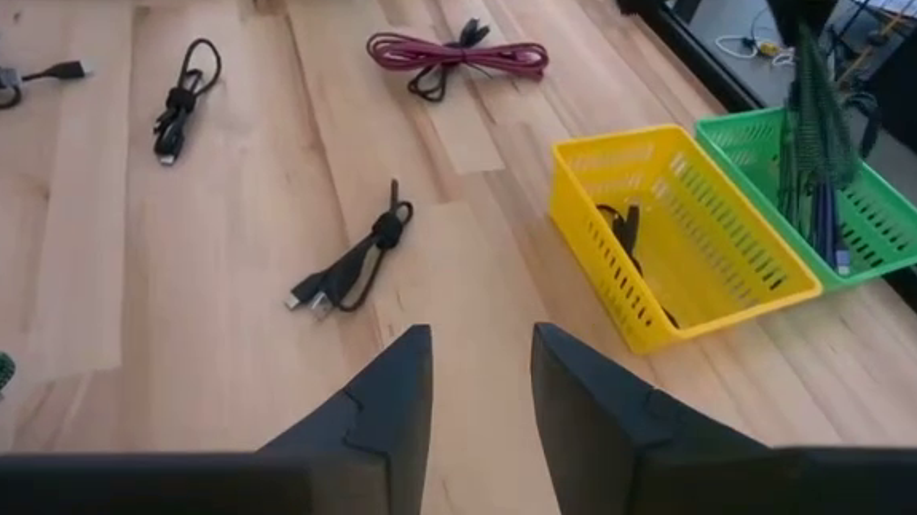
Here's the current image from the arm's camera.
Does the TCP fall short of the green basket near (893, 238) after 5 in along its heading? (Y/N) Y
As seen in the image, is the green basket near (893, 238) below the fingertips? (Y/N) N
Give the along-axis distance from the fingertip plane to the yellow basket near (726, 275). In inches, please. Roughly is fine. 9
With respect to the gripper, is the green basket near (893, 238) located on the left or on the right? right
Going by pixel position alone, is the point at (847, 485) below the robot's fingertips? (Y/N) Y
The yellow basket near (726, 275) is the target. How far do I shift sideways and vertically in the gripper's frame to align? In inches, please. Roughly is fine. 7 to the right, then 3 down
